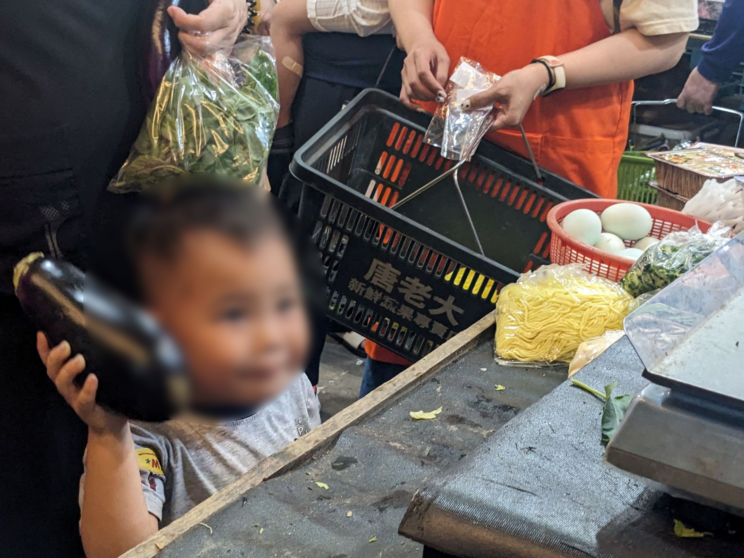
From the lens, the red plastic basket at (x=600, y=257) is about 154 centimeters away.
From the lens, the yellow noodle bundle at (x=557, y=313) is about 148 centimeters away.
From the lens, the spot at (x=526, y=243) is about 179 centimeters away.
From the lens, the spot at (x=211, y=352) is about 67 centimeters away.
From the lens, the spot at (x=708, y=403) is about 90 centimeters away.
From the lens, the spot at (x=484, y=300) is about 158 centimeters away.
